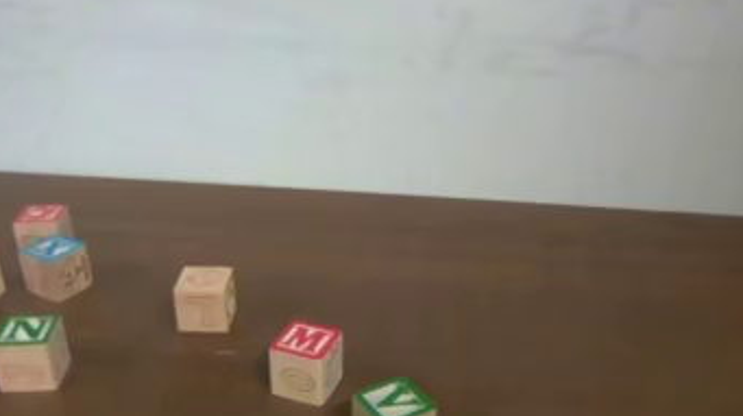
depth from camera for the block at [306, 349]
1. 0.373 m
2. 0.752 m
1

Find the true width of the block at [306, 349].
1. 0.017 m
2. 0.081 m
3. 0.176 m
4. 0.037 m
4

